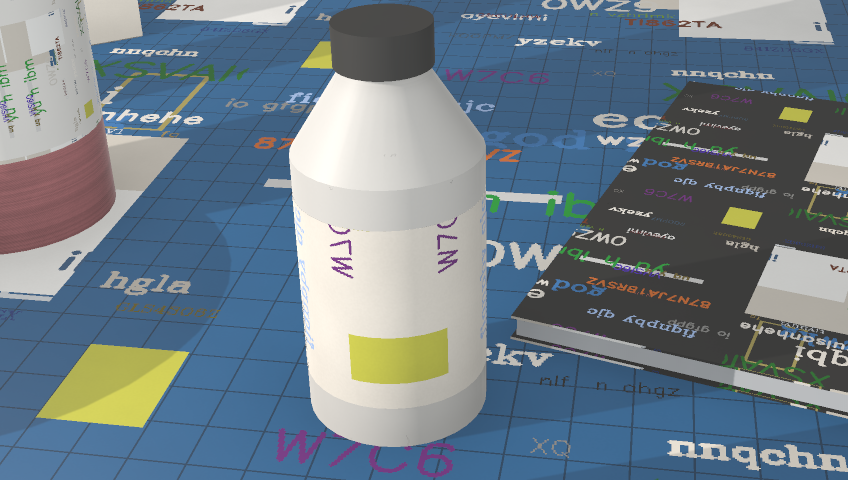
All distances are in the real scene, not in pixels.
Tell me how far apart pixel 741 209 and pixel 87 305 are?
26.4cm

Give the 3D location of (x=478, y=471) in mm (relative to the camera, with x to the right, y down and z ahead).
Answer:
(17, 71, 368)

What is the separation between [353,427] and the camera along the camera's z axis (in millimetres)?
380

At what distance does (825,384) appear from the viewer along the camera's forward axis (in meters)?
0.385

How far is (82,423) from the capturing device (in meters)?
0.394

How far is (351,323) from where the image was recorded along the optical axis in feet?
1.180

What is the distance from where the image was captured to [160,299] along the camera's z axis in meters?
0.462

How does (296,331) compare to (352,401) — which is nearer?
(352,401)

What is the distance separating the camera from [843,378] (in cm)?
38.8

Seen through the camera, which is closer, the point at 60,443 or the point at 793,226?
the point at 60,443

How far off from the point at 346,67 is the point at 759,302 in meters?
0.184

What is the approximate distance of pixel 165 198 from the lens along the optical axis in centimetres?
53.8

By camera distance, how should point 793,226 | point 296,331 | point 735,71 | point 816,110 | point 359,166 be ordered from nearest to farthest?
point 359,166
point 296,331
point 793,226
point 816,110
point 735,71

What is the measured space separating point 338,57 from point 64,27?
18.7cm

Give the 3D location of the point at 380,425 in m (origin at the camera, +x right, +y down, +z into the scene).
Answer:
(-0.014, 0.058, 0.376)

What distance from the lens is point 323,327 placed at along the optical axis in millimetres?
368

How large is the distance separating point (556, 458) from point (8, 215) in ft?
0.832

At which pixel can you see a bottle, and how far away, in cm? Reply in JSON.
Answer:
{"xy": [391, 237], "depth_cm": 34.3}
